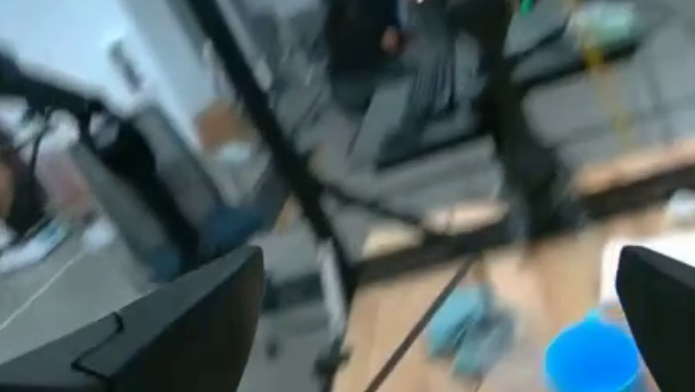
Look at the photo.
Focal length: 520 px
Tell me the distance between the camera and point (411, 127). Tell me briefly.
Estimated at 131 centimeters.
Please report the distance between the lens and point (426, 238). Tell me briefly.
Around 97 centimeters.
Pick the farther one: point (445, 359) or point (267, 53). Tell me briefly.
Probably point (267, 53).
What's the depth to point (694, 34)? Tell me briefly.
Maybe 332 centimeters.
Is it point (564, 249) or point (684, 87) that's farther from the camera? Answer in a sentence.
Point (684, 87) is more distant.
